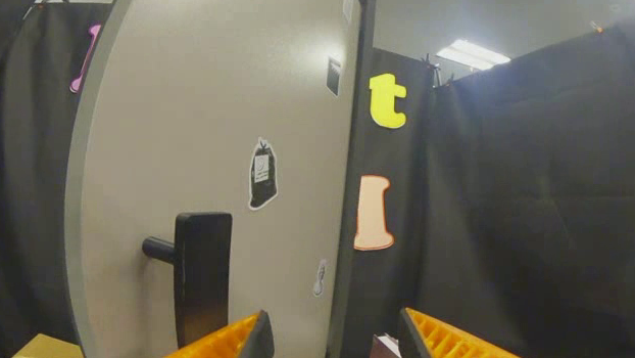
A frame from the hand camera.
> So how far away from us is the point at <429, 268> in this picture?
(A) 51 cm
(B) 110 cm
B
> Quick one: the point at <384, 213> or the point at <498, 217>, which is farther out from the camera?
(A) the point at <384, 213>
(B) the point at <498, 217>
A
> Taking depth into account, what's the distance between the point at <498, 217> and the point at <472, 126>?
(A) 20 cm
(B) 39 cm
B
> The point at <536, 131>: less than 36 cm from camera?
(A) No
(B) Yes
A
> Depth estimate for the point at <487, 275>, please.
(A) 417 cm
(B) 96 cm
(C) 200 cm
B
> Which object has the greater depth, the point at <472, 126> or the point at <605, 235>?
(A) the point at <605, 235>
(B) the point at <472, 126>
B
